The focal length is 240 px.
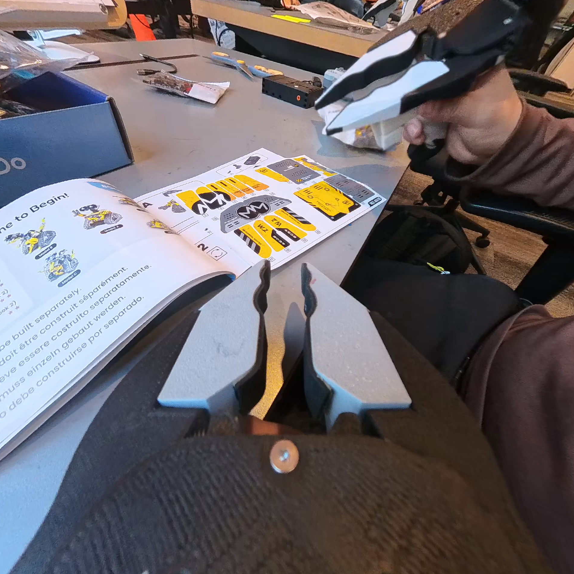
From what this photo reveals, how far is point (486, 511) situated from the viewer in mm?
46

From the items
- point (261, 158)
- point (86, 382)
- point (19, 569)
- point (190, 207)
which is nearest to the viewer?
point (19, 569)

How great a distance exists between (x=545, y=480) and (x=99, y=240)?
0.30 metres

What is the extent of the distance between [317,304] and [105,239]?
13.0cm

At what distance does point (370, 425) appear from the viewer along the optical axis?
6.1cm

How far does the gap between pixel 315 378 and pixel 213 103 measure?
47.0 centimetres

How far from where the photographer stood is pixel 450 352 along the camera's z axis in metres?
0.25

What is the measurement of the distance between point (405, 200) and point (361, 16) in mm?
1108

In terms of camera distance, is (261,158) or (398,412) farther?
(261,158)

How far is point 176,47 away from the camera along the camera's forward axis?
639 mm

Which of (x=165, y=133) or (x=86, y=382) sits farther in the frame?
(x=165, y=133)

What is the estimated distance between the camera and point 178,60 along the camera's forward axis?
555 millimetres

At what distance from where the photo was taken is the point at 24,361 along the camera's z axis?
0.11 meters

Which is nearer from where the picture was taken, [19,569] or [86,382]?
[19,569]

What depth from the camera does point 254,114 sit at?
397 millimetres

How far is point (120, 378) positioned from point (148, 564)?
11.0cm

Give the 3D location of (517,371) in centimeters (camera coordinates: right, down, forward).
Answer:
(18.9, 7.0, 19.8)

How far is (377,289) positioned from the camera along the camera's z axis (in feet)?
1.04

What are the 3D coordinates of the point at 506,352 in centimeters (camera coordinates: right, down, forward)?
(19.9, 6.0, 21.8)

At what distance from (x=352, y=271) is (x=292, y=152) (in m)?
0.18

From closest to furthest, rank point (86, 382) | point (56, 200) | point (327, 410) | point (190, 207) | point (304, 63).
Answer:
1. point (327, 410)
2. point (86, 382)
3. point (56, 200)
4. point (190, 207)
5. point (304, 63)

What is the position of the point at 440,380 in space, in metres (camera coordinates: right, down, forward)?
(0.044, 0.027, 0.069)

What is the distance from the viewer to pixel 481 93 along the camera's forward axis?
0.22m
